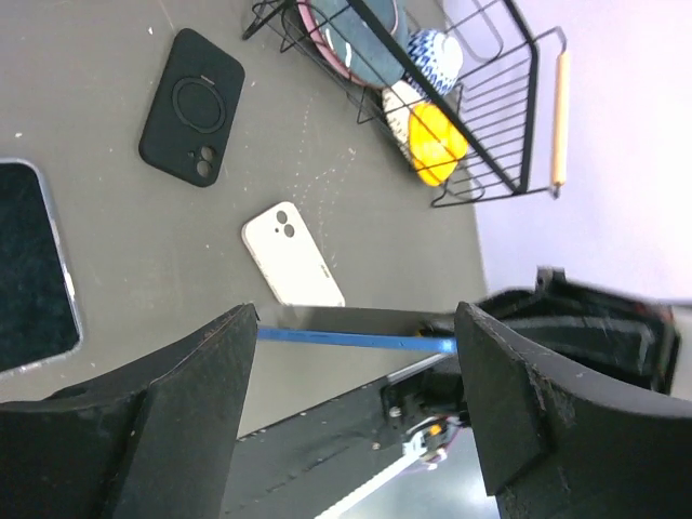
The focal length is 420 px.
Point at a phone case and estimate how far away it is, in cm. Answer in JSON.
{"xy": [184, 141], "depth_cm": 39.9}
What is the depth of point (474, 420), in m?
0.125
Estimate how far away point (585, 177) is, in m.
0.719
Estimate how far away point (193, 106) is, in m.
0.409
